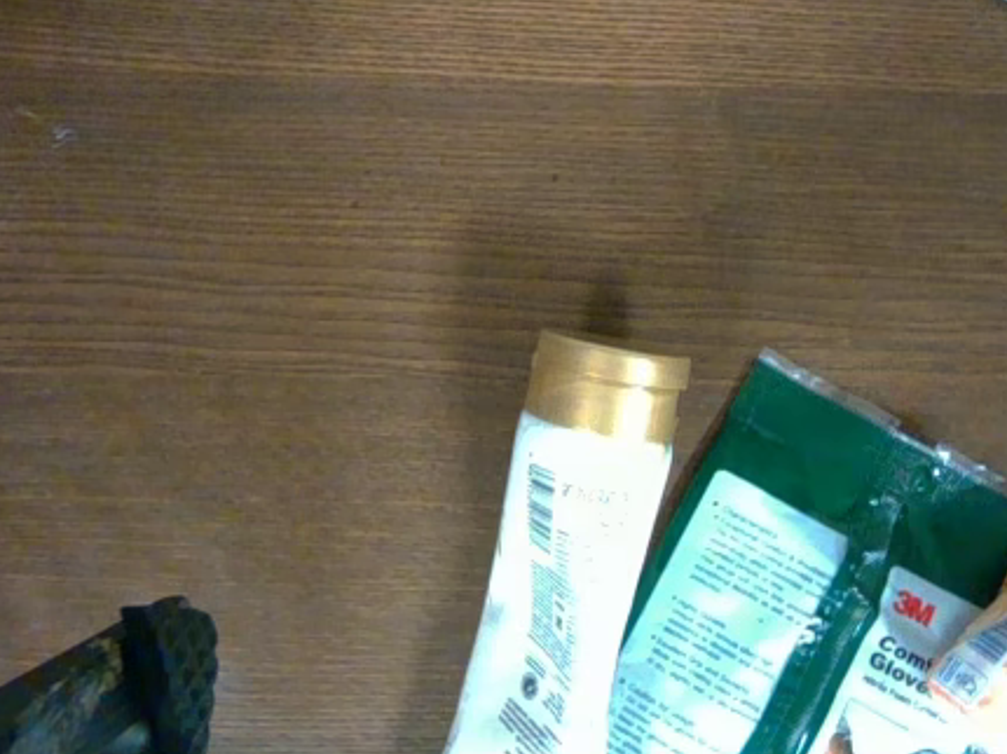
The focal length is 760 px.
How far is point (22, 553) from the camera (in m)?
0.266
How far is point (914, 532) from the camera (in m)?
0.264
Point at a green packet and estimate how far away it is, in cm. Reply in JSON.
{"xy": [837, 551], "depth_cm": 26.1}
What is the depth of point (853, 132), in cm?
26.7
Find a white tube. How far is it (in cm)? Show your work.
Pixel: (593, 453)
Opposite edges: (496, 560), (633, 588)
Size in the image = sqrt((633 - 496)^2 + (588 - 560)^2) = 140 px
Real size: about 4.3 cm
Depth = focal length * real size / size in the image = 760 * 4.3 / 140 = 23.3 cm
